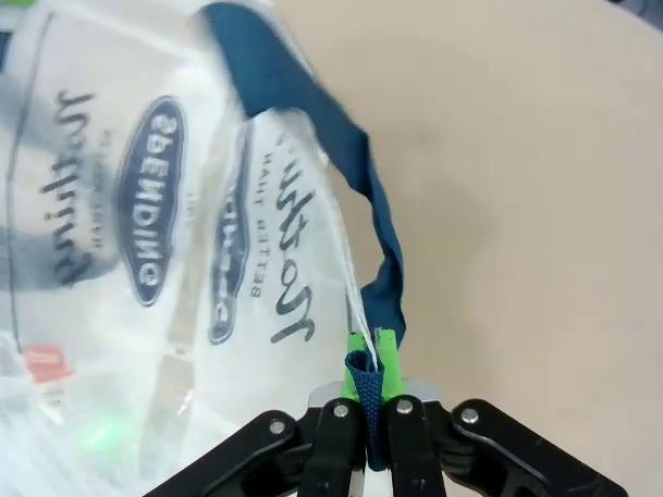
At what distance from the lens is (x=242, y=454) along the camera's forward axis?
0.274ft

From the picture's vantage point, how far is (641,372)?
341 mm

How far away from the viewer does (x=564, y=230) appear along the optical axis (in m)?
0.33

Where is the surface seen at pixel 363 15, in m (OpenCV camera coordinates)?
(0.030, -0.224, 0.330)

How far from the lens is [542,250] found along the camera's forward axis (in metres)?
0.34

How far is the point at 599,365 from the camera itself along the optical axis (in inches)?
13.74

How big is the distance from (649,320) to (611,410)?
0.12 metres

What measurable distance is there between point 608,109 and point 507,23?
0.13 metres

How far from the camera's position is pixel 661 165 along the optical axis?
0.998 feet

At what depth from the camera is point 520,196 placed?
336mm

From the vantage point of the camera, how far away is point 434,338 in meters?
0.37

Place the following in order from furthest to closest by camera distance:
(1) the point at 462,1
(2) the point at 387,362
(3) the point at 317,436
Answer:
(1) the point at 462,1 → (2) the point at 387,362 → (3) the point at 317,436

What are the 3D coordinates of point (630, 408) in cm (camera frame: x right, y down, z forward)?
(36.7, 19.5, 35.0)

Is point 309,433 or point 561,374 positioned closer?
point 309,433

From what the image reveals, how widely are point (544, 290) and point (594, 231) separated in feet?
0.27

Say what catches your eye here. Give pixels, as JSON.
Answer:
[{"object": "small red label", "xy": [48, 360]}]

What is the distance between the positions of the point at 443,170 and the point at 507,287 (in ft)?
0.42

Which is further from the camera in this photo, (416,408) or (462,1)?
(462,1)
